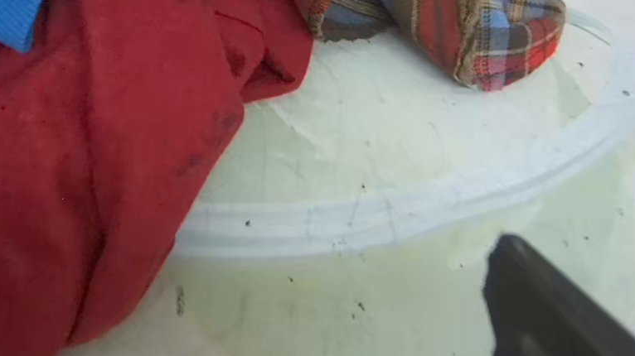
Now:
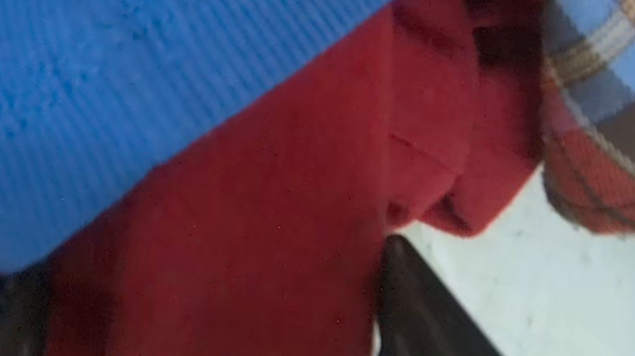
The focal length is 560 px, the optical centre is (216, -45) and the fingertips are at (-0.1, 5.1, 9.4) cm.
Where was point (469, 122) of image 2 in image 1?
[260, 15]
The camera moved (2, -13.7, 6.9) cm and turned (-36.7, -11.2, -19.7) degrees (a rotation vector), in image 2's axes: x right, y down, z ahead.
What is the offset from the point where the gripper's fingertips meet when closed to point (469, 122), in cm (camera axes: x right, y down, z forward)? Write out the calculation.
In image 1: (260, 15)
Lens distortion: small
Without the rotation = (260, 15) rotated by (36.7, 11.2, 19.7) degrees = (433, -336)
Disparity in y = -336 - 122 = -458 px
Pixels from centre = -336 - (-45) = -291 px
Depth = (focal length · move down - pixels from centre · move ahead) / disparity = (560 · (-13.7) - (-291) · 6.9) / (-458) = (-7672 - (-2007.9)) / (-458) = -5664.1 / (-458) = 12.4 cm
Right of the camera ≈ 5.6 cm
Down from the camera ≈ 3.5 cm
From the fingertips = (right, down, depth) - fingertips = (5.6, 3.5, 12.4) - (-0.1, 5.1, 9.4) = (5.7, -1.6, 3.0) cm
Would the fingertips close on that exact spot? no
